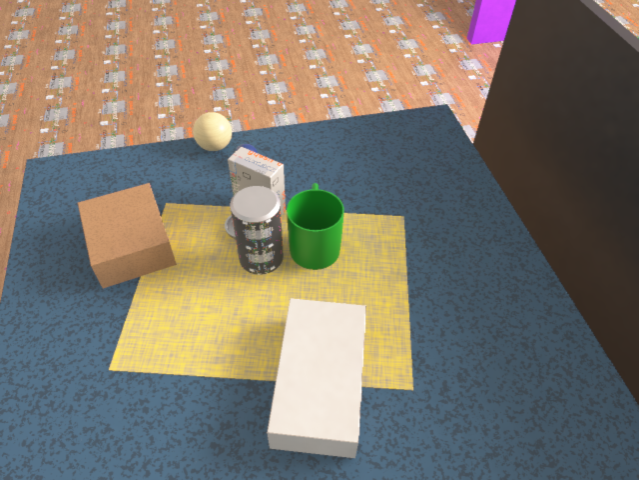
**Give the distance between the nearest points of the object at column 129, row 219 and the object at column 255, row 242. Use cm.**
9.2 centimetres

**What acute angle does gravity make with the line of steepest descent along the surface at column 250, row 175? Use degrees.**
1 deg

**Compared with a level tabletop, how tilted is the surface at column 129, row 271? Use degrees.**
90 deg

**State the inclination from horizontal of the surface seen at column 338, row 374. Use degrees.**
0 deg

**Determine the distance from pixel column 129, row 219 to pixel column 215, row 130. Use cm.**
22.8 centimetres

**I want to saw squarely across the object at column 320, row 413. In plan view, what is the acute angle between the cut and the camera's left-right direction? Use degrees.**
5 deg

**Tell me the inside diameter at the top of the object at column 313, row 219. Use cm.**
7.6 centimetres

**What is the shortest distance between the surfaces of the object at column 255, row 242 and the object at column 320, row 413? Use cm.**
8.1 centimetres

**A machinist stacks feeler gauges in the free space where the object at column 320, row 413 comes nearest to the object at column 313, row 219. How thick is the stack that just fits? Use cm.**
8.5 centimetres

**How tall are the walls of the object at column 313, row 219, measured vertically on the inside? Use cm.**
8.6 centimetres

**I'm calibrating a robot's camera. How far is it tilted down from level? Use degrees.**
50 deg

